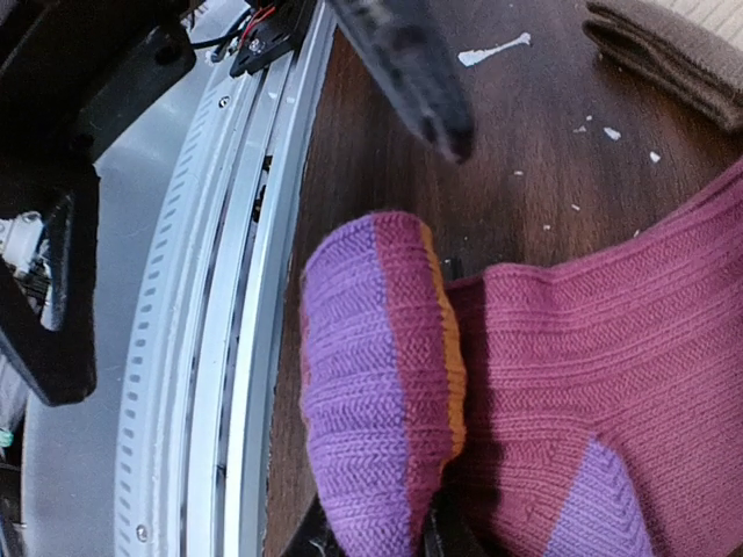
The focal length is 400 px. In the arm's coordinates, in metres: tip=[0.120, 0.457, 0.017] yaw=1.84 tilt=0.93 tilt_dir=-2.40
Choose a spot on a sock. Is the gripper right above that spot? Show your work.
Sock: pixel (383, 366)
Going straight down, the gripper lands at: (403, 482)
Gap right in the picture ≈ 0.018 m (measured in the arm's xy plane; from this camera angle, the point appears left of the landing spot)
Gap up in the picture ≈ 0.027 m
Picture right, in the arm's axes = (cos(yaw), sin(yaw)) = (cos(1.84), sin(1.84)) = (-0.266, 0.964)
Picture up, in the arm's axes = (-sin(yaw), cos(yaw)) = (-0.964, -0.266)
Move = gap right × picture right + gap up × picture up = 0.018 × (-0.266, 0.964) + 0.027 × (-0.964, -0.266) = (-0.031, 0.010) m
Goal = tip + move = (0.120, 0.457) + (-0.031, 0.010) = (0.089, 0.467) m
Distance to move = √((-0.031)² + 0.010²) = 0.033 m
Lined up (within 0.02 m)? 0.033 ≥ 0.02, so no
